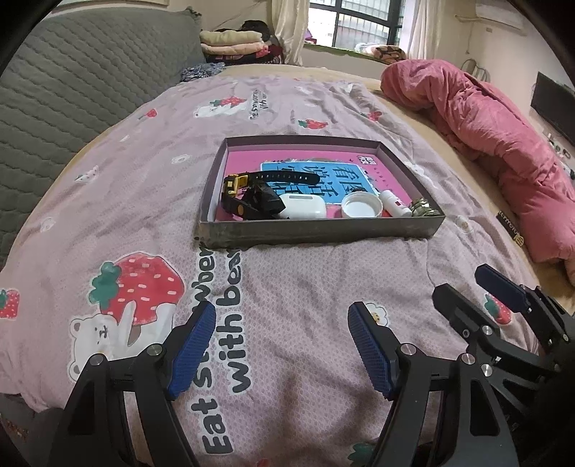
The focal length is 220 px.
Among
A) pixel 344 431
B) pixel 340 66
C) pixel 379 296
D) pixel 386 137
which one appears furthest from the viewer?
pixel 340 66

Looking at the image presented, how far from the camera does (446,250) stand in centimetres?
23.1

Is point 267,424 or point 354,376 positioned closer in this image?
point 267,424

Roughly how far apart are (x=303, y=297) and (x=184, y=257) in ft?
0.429

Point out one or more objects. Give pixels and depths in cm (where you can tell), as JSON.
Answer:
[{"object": "small white bottle", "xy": [395, 203], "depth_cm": 25.2}, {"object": "white bottle cap", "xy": [361, 207], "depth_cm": 25.8}, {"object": "pink book", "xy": [248, 161], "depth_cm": 34.9}, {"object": "barred window", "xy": [359, 21]}, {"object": "black watch", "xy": [251, 195], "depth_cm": 24.2}, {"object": "white earbud case", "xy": [304, 206], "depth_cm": 24.6}]

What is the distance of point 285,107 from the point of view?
1.685 ft

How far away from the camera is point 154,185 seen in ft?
0.958

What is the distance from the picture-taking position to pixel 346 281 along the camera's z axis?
217mm

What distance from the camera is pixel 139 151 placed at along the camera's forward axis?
358mm

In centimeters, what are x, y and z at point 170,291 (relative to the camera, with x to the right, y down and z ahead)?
(-11.1, 4.4, 19.2)

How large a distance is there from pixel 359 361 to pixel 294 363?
0.058 m

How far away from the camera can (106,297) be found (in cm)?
17.6

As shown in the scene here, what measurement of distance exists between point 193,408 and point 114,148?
54.1cm

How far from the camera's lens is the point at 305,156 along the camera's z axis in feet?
1.215

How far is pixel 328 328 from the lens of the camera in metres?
0.191

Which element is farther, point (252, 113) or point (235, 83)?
point (235, 83)

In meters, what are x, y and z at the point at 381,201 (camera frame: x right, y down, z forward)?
(0.128, -0.058, 0.268)
